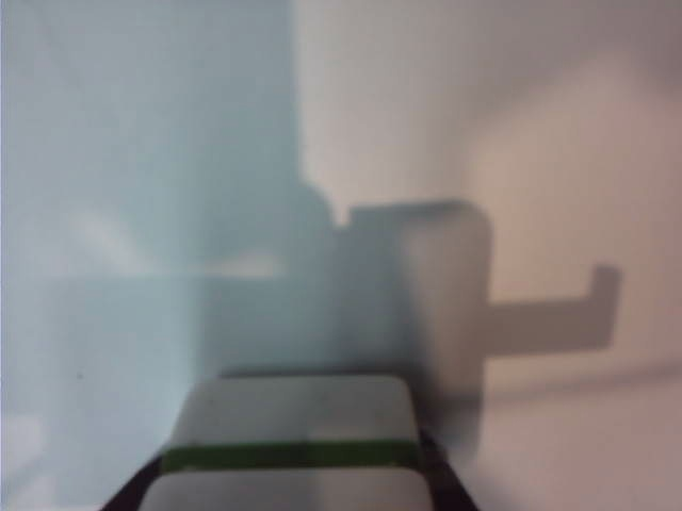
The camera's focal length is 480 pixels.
The point at (583, 374) from the point at (459, 202), distance? (in millimeters) Roughly 52 mm.
The point at (459, 202) — depth? (in millimeters) Roughly 99 mm.
From the camera, how far is the point at (78, 315)? (in millimeters) Roughly 99 mm.
please estimate depth for the point at (605, 65)
(in millimeters) Roughly 94 mm.
